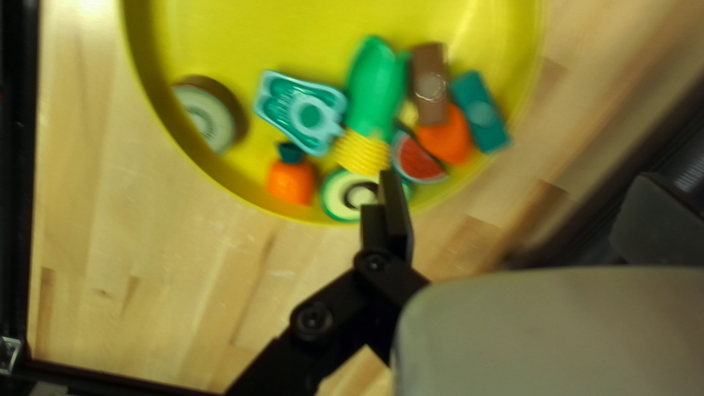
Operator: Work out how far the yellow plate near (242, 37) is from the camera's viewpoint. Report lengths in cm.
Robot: ~24.8 centimetres.
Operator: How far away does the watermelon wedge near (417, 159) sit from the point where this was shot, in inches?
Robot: ~10.9 inches.
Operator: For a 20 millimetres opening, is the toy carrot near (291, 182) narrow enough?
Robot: No.
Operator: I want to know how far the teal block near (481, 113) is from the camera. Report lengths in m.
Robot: ~0.256 metres.
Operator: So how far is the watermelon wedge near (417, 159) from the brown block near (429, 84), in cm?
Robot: ~5.6 centimetres.
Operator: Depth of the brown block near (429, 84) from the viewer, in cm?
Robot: ~24.3 centimetres.
